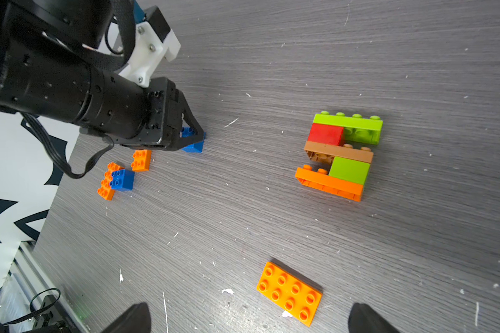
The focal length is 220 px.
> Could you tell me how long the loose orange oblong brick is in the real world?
It comes to about 2.5 inches.
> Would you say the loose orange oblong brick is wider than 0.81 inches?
Yes.
